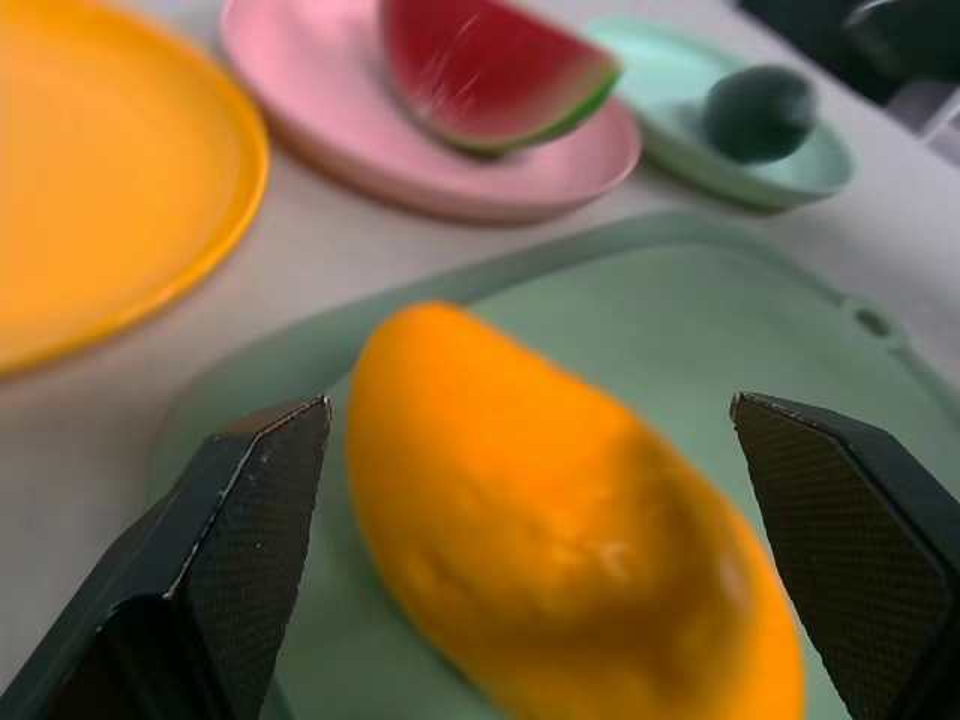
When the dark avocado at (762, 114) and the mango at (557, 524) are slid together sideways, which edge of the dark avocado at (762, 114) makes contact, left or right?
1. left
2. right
1
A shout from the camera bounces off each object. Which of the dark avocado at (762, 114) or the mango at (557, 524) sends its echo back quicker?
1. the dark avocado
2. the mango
2
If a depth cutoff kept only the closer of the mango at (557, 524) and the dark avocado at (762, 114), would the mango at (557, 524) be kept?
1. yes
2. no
1
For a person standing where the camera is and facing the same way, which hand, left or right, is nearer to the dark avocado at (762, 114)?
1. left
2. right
2
